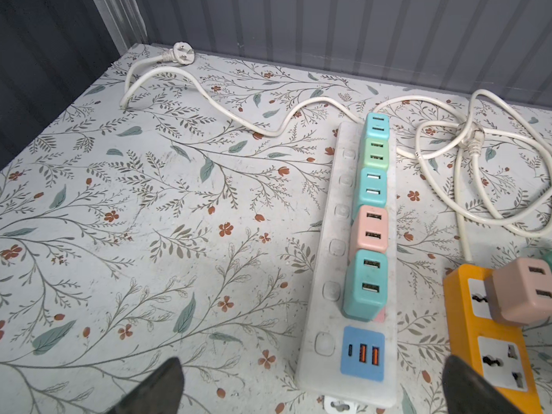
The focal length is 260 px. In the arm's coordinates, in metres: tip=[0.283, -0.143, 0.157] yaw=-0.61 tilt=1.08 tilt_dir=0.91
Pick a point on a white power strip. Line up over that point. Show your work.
White power strip: pixel (320, 378)
Where the gripper would land: (296, 394)
Error right in the image: about 0.017 m
Error up in the image: about 0.008 m
Image right, in the arm's axes = (cos(yaw), sin(yaw)) = (cos(-0.61), sin(-0.61)) = (0.820, -0.573)
Image up, in the arm's axes = (-sin(yaw), cos(yaw)) = (0.573, 0.820)
Move = error right * image right + error up * image up = 0.017 * (0.820, -0.573) + 0.008 * (0.573, 0.820) = (0.019, -0.003) m
Target = tip + move = (0.283, -0.143) + (0.019, -0.003) = (0.302, -0.146) m
Length of the move = sqrt(0.019^2 + (-0.003)^2) = 0.019 m
Already lined up (within 0.02 m)? 0.019 < 0.02, so yes
